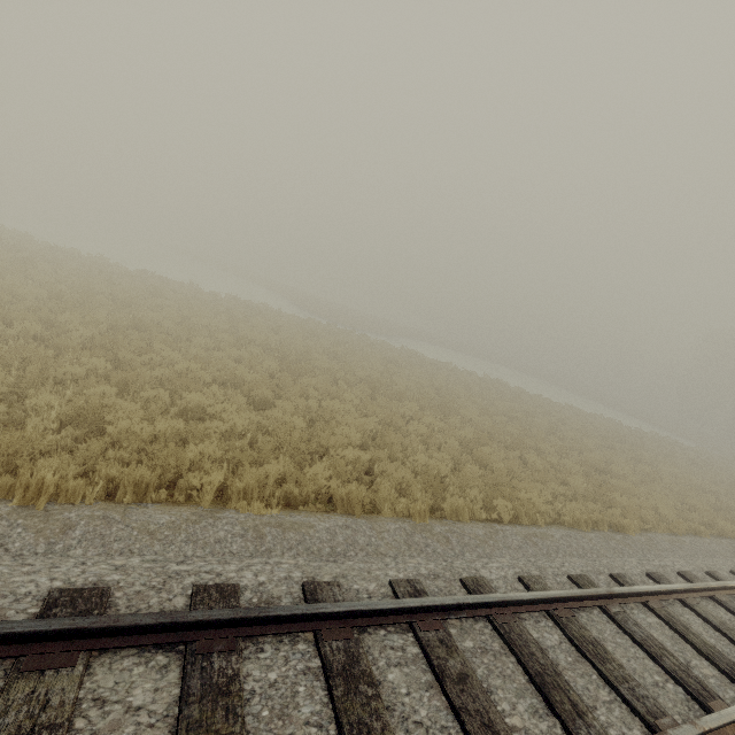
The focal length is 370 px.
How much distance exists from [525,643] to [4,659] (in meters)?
4.66

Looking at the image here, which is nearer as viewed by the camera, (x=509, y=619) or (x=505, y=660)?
(x=505, y=660)

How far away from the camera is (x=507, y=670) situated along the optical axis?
12.3ft

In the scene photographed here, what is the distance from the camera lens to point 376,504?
22.5 feet

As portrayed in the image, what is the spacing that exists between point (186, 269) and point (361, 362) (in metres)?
33.3

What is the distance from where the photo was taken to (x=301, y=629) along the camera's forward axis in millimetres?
3357

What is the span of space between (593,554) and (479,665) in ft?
15.4

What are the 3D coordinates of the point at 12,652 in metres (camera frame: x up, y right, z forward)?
(-1.94, -2.42, 2.50)

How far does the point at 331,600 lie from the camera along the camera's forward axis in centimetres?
380

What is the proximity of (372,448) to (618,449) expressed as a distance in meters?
16.9

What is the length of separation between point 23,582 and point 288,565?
90.7 inches

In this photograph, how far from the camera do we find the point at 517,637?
4.14 metres

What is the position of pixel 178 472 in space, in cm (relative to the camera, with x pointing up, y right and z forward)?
(-169, -303, 589)

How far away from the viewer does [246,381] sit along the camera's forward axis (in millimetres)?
10898

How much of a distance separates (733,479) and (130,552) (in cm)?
3064

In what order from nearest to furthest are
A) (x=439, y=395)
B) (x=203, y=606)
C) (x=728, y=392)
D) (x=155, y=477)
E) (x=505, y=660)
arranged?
(x=203, y=606), (x=505, y=660), (x=155, y=477), (x=439, y=395), (x=728, y=392)

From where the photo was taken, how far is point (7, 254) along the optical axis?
588 inches

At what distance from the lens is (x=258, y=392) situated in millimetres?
9562

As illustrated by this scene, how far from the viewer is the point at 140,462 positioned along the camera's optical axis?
5.96 meters

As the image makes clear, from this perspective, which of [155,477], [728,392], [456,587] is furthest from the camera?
[728,392]

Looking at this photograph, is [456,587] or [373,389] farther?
[373,389]

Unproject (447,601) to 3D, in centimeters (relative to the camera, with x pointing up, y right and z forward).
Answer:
(-259, 88, 407)

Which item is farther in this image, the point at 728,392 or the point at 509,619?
the point at 728,392
